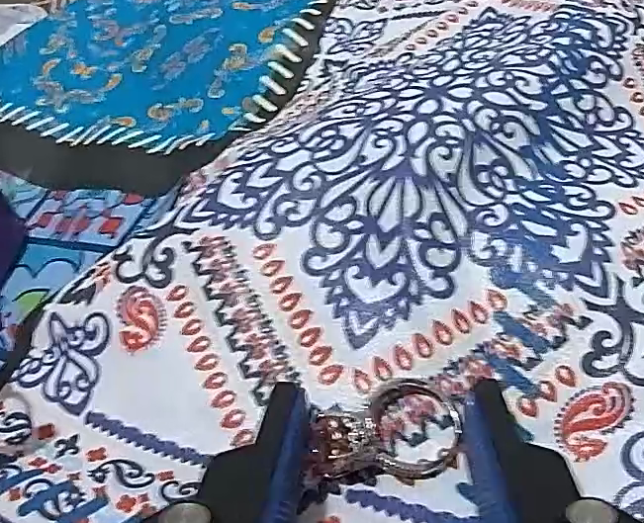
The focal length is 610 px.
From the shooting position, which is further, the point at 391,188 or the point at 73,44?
the point at 73,44

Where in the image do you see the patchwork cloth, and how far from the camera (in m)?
[496,115], 0.155 m

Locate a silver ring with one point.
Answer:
(397, 428)

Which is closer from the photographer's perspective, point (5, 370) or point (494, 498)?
point (494, 498)

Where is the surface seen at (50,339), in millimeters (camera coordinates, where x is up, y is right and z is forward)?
(-21, -74, 155)

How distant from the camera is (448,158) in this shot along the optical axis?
150 millimetres

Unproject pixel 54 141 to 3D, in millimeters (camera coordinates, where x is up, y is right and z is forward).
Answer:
(59, -135, 283)

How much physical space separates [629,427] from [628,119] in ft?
0.328

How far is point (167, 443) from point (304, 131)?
0.091 m

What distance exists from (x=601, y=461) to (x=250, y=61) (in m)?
0.233

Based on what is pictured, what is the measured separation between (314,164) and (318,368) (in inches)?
2.24

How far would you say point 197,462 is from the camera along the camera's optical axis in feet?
0.400

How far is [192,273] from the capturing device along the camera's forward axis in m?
0.152

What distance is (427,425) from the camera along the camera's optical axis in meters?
0.116

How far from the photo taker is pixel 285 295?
142mm

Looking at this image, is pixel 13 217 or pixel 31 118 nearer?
pixel 13 217

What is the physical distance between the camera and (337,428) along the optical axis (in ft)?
0.393

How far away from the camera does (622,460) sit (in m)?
0.100

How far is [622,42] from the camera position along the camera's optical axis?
0.169 meters
